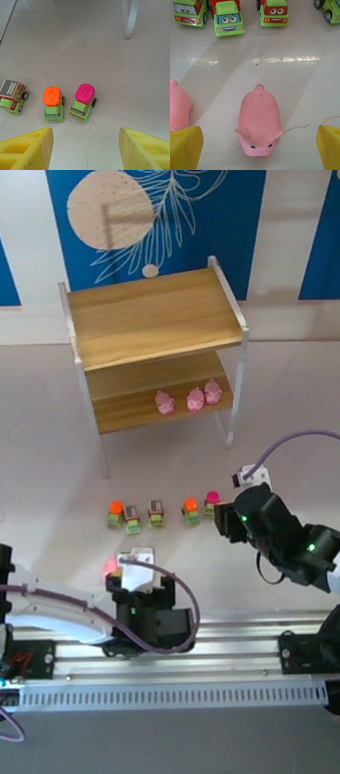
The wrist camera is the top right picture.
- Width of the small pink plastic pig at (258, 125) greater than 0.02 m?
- Yes.
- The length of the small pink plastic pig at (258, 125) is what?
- From one end to the other, the small pink plastic pig at (258, 125) is roughly 0.045 m.
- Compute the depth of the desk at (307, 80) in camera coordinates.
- The distance between the camera and the desk at (307, 80) comes out to 0.142 m.
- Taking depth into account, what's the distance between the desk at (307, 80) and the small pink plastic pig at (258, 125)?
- The desk at (307, 80) and the small pink plastic pig at (258, 125) are 0.069 m apart.
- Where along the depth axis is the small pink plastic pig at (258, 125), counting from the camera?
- In this image, the depth of the small pink plastic pig at (258, 125) is roughly 0.100 m.
